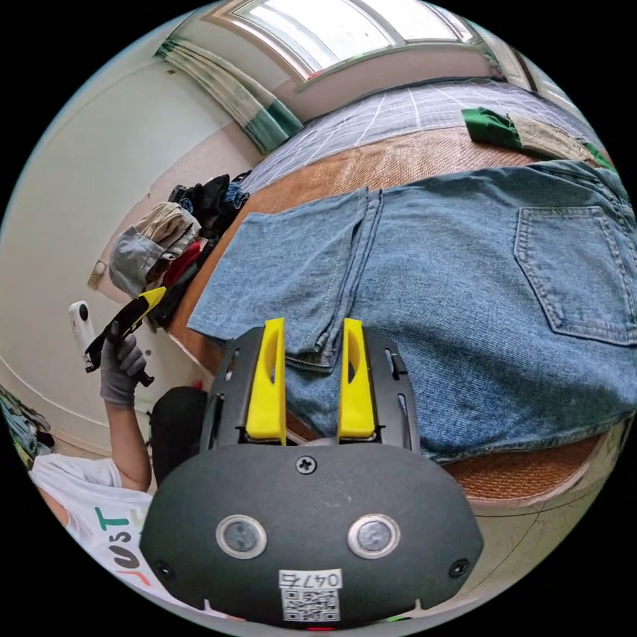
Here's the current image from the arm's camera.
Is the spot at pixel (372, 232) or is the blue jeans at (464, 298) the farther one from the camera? The spot at pixel (372, 232).
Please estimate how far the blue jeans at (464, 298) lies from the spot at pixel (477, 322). 0.026 metres.
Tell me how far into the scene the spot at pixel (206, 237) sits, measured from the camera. 0.719 metres.
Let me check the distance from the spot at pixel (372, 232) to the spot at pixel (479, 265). 0.150 metres.
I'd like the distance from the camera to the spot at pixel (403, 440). 0.056 metres.
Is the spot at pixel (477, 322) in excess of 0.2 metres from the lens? No.
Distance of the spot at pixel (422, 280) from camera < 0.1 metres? No.
